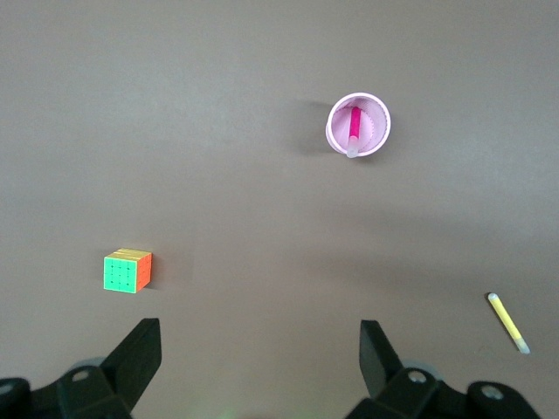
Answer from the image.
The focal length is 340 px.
**Question:** What distance separates the spot at (366, 373) from the camera?
**Answer:** Along the camera's viewing axis, the spot at (366, 373) is 13.7 centimetres out.

**Question:** Work out how far the spot at (11, 221) is from the camera's viewpoint.
**Answer:** The camera is separated from the spot at (11, 221) by 64.6 centimetres.

**Question:** depth of the spot at (185, 87)
**Answer:** The camera sees the spot at (185, 87) at a depth of 58.7 centimetres.

**Question:** distance from camera to the spot at (231, 275)?
**Answer:** The distance between the lens and the spot at (231, 275) is 63.8 centimetres.

**Question:** What is the depth value of the spot at (235, 230)?
**Answer:** The distance between the lens and the spot at (235, 230) is 62.3 centimetres.

**Question:** How far is the spot at (272, 270) from where the picture was taken?
**Answer:** The spot at (272, 270) appears at a camera distance of 63.1 centimetres.

**Question:** Distance, the spot at (366, 373) to the spot at (185, 87)?
**Answer:** The spot at (366, 373) and the spot at (185, 87) sit about 56.8 centimetres from each other.

